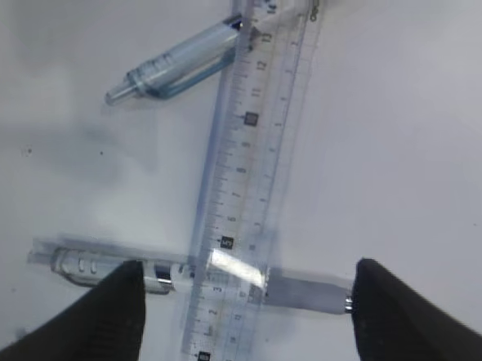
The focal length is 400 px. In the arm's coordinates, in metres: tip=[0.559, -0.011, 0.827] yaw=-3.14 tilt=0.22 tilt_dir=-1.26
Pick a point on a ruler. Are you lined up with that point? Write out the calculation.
Ruler: at (263, 87)
Going straight down, the gripper lands at: (254, 245)
Offset right in the image ≈ 0.002 m
Offset up in the image ≈ 0.063 m
Image right, in the arm's axes = (cos(yaw), sin(yaw)) = (cos(-3.14), sin(-3.14)) = (-1.000, -0.002)
Image up, in the arm's axes = (-sin(yaw), cos(yaw)) = (0.002, -1.000)
Move = offset right * image right + offset up * image up = 0.002 * (-1.000, -0.002) + 0.063 * (0.002, -1.000) = (-0.002, -0.063) m
New position = tip + move = (0.559, -0.011) + (-0.002, -0.063) = (0.557, -0.074) m
Length of the move = sqrt((-0.002)^2 + (-0.063)^2) = 0.063 m
Lined up (within 0.02 m)? 0.063 >= 0.02, so no
